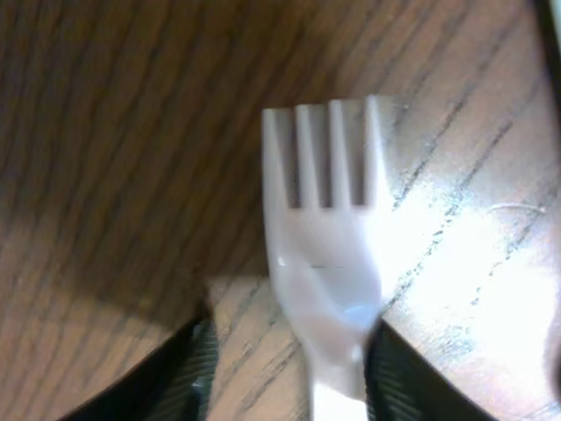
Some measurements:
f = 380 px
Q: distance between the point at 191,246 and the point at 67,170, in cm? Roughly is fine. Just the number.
3

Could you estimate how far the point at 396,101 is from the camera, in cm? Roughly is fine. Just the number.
7

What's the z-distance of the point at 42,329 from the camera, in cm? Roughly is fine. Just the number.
9

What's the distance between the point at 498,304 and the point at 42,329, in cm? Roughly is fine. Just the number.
11

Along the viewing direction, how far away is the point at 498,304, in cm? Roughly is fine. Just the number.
9

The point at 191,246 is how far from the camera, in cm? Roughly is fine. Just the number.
8

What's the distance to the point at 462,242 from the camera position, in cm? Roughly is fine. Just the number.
8

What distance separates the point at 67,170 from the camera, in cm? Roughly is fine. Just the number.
8

